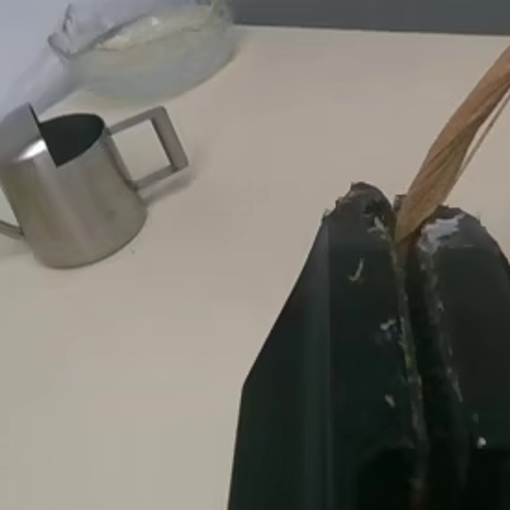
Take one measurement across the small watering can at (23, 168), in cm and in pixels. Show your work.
Actual span ≈ 8.1 cm
Opposite edges: (22, 237), (24, 106)
Span in the image = √((24 - 22)² + (237 - 106)²) = 131 px
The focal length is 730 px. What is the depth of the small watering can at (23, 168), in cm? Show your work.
Depth = focal length · actual span / span in the image = 730 · 8.1 / 131 = 45.1 cm
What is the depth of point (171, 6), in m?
0.757
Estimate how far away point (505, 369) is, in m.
0.063
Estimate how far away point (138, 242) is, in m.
0.455
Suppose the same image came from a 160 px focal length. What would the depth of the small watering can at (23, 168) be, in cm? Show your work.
Depth = focal length · actual span / span in the image = 160 · 8.1 / 131 = 9.9 cm
